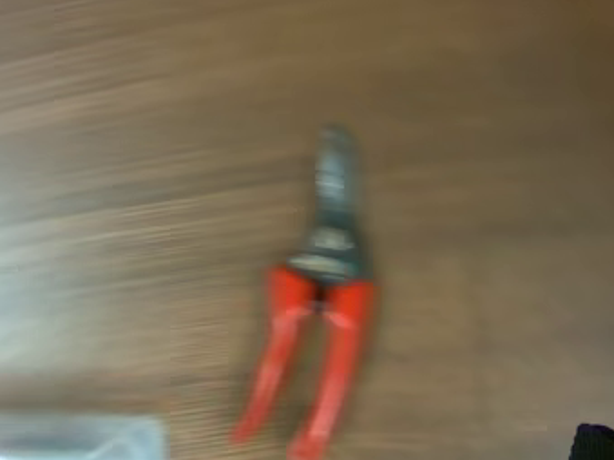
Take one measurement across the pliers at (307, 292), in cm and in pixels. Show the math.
True size: about 5.2 cm
Opposite edges: (271, 284), (370, 306)
Apparent size = sqrt((370 - 271)^2 + (306 - 284)^2) = 101 px
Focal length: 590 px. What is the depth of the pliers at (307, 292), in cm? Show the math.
Depth = focal length * true size / apparent size = 590 * 5.2 / 101 = 30.4 cm
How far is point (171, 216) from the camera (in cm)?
32.2
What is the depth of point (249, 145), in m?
0.32
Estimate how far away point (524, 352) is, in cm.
30.4
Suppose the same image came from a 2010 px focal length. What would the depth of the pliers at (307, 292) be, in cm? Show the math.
Depth = focal length * true size / apparent size = 2010 * 5.2 / 101 = 103.5 cm
